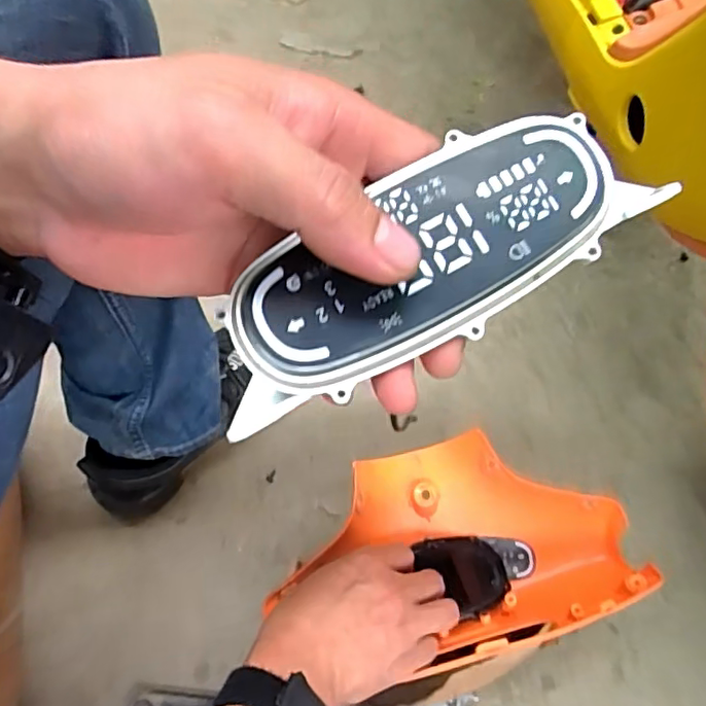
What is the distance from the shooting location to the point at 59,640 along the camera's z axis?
0.571 meters

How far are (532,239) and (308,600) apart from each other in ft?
0.906

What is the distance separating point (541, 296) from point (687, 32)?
0.293 meters

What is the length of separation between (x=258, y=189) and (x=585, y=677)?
1.984 ft

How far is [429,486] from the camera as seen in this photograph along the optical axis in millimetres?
516

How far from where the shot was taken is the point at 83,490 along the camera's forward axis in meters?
0.611

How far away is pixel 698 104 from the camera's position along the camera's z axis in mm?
458

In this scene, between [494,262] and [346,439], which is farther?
[346,439]

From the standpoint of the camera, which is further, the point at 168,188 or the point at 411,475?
the point at 411,475

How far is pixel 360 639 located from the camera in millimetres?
360

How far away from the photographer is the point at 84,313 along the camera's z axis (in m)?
0.367

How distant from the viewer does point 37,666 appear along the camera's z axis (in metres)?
0.565

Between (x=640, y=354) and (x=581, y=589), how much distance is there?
31.2cm

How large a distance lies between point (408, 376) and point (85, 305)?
0.253 m

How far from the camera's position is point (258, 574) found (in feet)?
1.953

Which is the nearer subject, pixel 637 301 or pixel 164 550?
pixel 164 550

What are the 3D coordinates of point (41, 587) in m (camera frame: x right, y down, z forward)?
(-0.302, 0.227, 0.581)

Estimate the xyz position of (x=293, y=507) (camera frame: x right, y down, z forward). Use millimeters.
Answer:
(-61, 160, 621)

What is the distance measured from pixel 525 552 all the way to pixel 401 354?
407mm

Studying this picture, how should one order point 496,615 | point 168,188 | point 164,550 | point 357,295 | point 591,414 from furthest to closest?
point 591,414
point 164,550
point 496,615
point 357,295
point 168,188

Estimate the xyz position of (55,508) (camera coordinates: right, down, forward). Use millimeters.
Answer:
(-303, 158, 610)

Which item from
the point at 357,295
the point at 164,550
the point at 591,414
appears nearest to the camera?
the point at 357,295

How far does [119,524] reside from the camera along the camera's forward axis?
0.606 m
